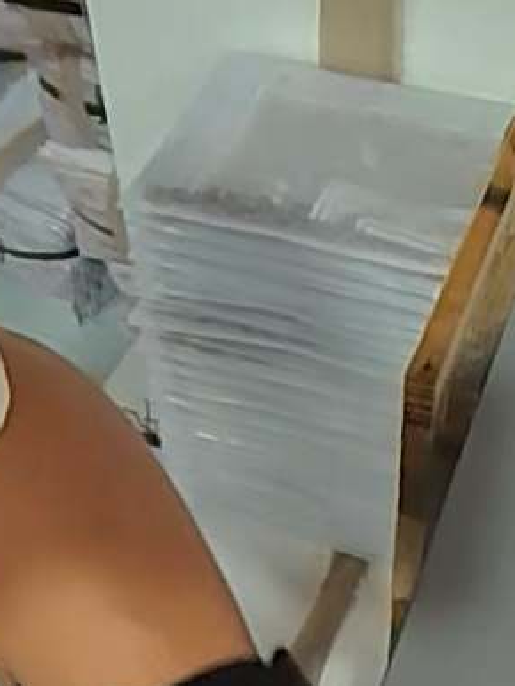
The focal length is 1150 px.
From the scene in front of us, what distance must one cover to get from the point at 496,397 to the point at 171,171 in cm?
33.7

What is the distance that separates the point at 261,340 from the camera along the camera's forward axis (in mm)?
750

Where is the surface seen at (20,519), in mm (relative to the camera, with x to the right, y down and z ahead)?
(-72, 54, 358)

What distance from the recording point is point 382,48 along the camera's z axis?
2.686 ft

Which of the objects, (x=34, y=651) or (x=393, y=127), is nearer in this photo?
(x=34, y=651)

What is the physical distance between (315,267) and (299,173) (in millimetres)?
58

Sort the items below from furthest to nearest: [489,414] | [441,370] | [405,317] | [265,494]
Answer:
[265,494]
[405,317]
[441,370]
[489,414]

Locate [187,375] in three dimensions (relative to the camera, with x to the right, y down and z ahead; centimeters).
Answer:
(-4.9, 2.3, 81.3)

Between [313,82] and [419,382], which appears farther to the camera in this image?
[313,82]

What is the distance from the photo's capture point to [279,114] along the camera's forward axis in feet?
2.468

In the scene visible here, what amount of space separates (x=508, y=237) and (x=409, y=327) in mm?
122

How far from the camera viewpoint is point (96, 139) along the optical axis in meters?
1.233

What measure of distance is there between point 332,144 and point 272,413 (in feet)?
0.637

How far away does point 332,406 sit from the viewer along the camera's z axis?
0.770 metres

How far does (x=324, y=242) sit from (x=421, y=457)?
0.611 ft

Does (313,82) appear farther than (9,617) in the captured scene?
Yes

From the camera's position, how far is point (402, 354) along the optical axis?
710 mm

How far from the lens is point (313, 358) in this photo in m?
0.741

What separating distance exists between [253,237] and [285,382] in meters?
0.118

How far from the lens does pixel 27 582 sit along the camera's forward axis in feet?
1.158

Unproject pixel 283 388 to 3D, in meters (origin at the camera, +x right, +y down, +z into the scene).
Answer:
(0.018, 0.031, 0.778)

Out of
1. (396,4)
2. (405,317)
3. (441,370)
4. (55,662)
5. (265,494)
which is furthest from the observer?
(265,494)

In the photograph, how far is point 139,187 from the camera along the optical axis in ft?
2.380
